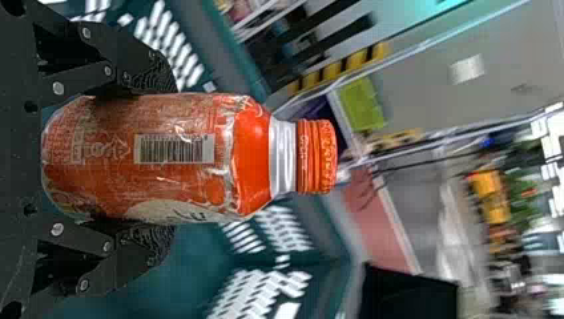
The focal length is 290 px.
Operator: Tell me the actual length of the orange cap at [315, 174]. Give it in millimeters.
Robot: 37 millimeters
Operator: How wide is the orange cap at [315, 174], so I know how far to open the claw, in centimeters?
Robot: 1.9 centimeters
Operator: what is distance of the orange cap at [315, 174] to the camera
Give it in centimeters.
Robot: 14.4 centimeters
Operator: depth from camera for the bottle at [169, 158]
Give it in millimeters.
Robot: 129 millimeters
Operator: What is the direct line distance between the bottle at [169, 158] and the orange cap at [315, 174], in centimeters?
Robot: 7.0 centimeters
